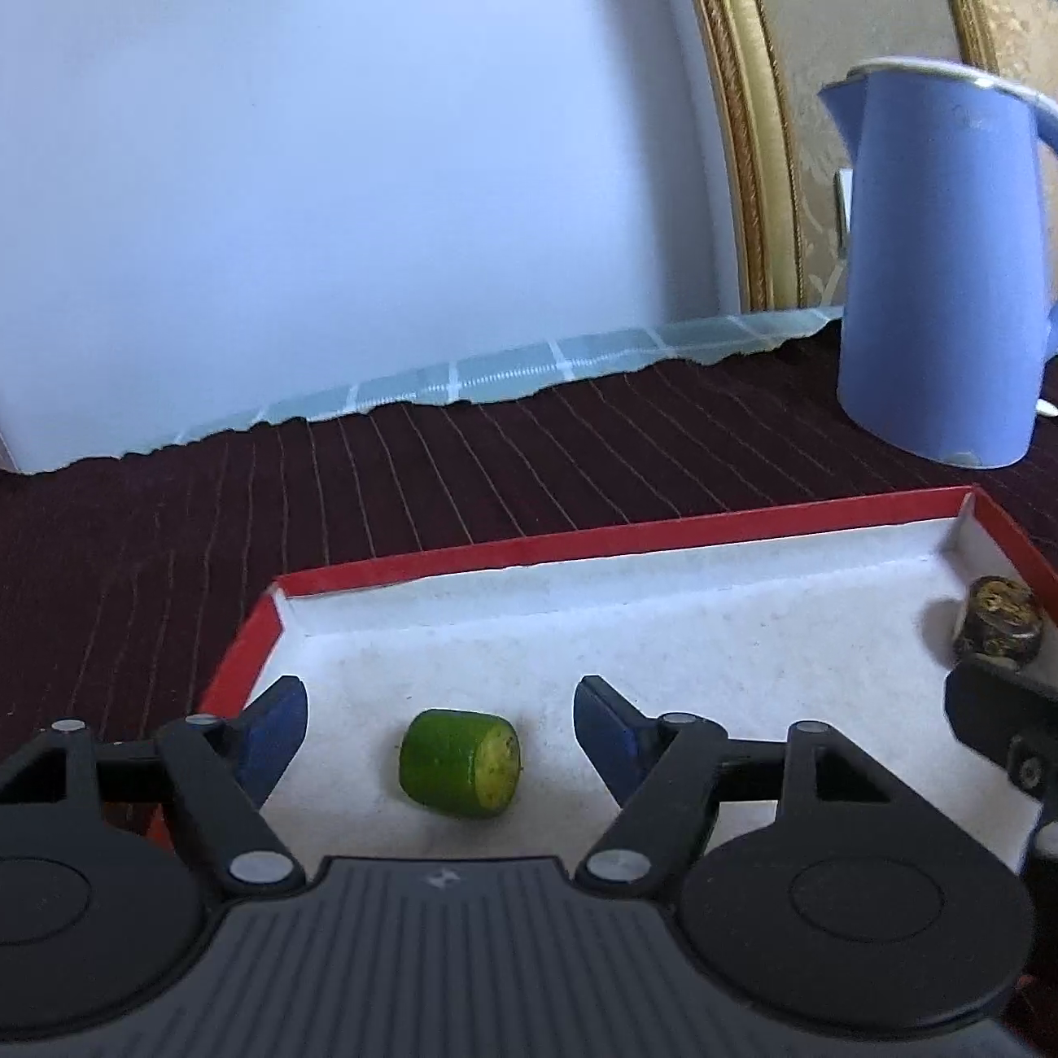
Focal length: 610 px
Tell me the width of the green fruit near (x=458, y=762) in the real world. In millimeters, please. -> Probably around 37 millimeters.
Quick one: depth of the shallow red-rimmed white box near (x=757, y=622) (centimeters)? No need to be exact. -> Estimated at 21 centimeters.
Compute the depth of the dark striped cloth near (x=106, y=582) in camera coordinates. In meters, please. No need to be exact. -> Its depth is about 0.35 meters.
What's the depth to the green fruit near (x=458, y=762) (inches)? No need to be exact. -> Somewhere near 7 inches.
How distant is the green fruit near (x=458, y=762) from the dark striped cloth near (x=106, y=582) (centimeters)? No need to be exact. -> Straight line: 29 centimeters.
